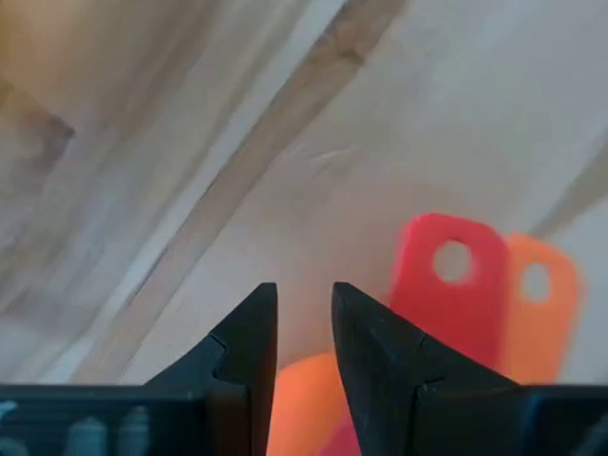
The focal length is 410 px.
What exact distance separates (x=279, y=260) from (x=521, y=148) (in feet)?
0.300

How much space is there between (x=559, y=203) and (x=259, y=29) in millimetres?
120

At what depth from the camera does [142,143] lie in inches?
5.10

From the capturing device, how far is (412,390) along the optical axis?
61 mm

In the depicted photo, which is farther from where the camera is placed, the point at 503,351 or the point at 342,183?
the point at 503,351

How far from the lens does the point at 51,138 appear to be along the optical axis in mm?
125

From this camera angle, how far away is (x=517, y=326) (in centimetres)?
16.5

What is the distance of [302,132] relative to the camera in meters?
0.135

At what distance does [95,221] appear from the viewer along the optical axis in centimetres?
13.5

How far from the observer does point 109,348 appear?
151mm

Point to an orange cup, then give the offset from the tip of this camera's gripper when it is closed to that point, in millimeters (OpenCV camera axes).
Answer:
(299,405), offset (-3, 51, 54)

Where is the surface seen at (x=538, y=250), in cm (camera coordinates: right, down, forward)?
(8.7, 0.8, 15.9)

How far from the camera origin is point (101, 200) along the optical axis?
134 mm

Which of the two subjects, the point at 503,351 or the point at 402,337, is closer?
the point at 402,337

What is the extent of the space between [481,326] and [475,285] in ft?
0.054

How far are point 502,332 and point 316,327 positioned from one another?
2.83 inches

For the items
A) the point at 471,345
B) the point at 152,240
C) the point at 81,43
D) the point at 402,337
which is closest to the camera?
the point at 402,337

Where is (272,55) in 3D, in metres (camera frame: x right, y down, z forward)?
(-0.010, -0.053, 0.126)
